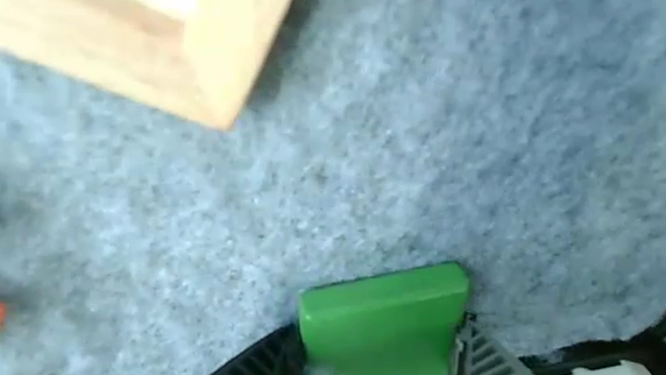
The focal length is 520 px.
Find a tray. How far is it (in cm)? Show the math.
Position in the image: (196, 41)
Edge pixels: (2, 50), (269, 50)
Apparent span = 269 − 2 = 267 px
Actual span ≈ 3.2 cm
Depth = focal length × actual span ÷ apparent span = 520 × 3.2 ÷ 267 = 6.2 cm
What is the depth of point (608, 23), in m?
0.083
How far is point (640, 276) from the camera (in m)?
0.122
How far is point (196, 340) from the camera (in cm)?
11.0
